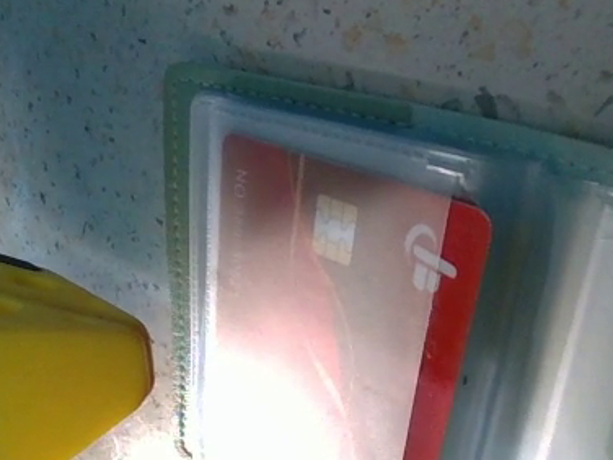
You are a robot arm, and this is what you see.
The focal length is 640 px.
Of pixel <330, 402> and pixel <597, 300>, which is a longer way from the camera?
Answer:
pixel <330, 402>
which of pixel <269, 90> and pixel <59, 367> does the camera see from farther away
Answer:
pixel <269, 90>
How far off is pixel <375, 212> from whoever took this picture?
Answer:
102 mm
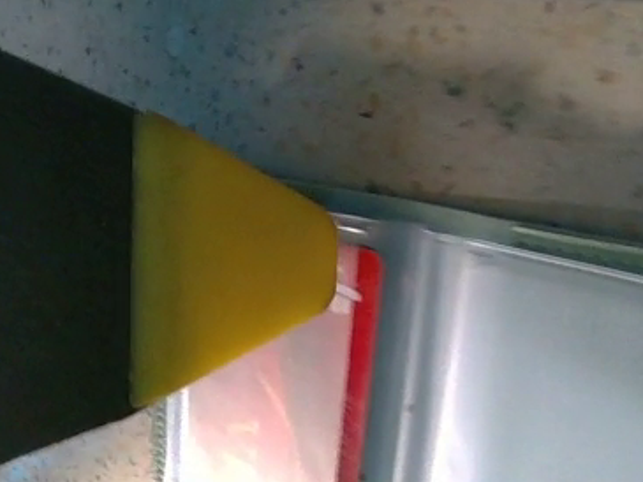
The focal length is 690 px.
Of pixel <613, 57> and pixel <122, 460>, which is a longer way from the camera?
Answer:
pixel <122, 460>
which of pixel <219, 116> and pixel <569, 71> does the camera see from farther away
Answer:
pixel <219, 116>
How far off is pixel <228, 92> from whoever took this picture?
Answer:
171 mm
